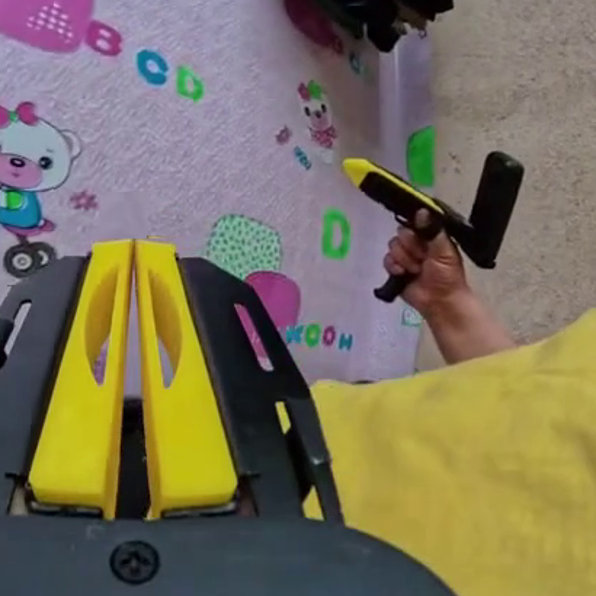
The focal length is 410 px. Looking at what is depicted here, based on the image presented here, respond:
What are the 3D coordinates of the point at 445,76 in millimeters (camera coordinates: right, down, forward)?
(367, -474, 851)

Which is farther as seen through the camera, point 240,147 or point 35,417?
point 240,147

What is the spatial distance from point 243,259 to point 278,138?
200 mm

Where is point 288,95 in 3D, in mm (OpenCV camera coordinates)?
(0, -324, 624)

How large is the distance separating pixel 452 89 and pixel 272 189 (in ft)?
1.79

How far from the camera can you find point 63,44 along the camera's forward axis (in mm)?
325

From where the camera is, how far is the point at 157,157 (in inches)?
17.32

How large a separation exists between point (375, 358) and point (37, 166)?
77.0 centimetres

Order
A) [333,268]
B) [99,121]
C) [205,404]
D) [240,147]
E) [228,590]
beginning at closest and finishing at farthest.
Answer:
[228,590], [205,404], [99,121], [240,147], [333,268]

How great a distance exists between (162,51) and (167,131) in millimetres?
106

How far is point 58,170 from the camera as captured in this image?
34.4 centimetres

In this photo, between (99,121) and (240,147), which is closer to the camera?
(99,121)

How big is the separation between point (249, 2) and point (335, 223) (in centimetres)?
40.3

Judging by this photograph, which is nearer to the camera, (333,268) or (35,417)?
(35,417)

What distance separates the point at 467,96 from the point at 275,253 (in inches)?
23.04

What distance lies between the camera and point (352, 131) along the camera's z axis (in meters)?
0.78

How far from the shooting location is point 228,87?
1.707 feet

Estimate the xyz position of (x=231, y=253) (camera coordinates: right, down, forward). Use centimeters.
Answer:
(-8.8, -5.9, 55.1)

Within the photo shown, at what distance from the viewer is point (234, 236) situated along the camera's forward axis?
1.814ft

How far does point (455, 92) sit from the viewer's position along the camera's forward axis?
33.05 inches

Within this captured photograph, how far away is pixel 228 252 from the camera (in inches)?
21.50

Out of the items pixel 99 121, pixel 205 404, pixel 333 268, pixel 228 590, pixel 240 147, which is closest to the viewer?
pixel 228 590

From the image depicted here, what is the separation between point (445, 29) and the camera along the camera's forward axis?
2.756 ft
